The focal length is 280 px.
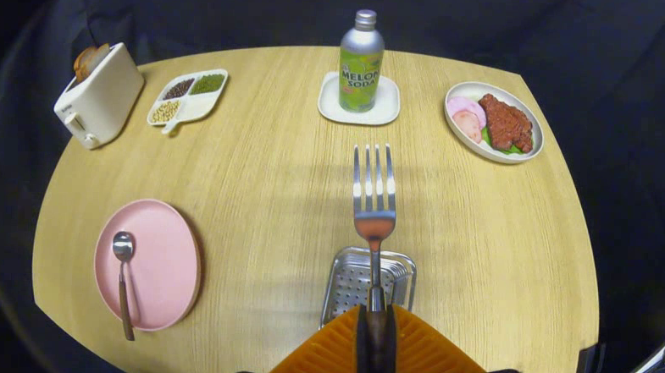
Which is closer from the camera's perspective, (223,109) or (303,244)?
(303,244)

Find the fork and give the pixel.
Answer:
[375, 211]

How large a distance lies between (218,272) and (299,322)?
5.15 inches

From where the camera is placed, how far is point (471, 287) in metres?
0.305

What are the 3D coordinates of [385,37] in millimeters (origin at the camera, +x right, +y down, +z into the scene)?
(120, -453, 625)

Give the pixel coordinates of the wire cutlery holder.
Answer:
(367, 283)

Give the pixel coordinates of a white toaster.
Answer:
(100, 96)

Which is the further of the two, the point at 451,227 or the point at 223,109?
the point at 223,109

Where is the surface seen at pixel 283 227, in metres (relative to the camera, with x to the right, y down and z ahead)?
(-0.066, 0.061, 0.363)

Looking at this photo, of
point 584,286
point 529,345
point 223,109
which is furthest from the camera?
point 223,109

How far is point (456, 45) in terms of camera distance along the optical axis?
60.8 centimetres

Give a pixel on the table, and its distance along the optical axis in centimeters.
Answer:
(268, 134), 45.0 centimeters

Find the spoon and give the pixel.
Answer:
[123,278]

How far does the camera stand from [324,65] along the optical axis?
557 mm

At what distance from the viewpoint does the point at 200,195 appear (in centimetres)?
39.4

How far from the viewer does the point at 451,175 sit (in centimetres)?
39.2

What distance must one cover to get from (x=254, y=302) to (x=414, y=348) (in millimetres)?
278

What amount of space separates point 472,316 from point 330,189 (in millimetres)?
277

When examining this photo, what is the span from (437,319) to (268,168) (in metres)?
0.337

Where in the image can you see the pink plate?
[167,265]

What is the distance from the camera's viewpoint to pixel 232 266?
0.338 m

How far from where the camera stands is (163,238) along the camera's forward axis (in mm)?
344

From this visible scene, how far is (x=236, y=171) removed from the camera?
41.4 cm
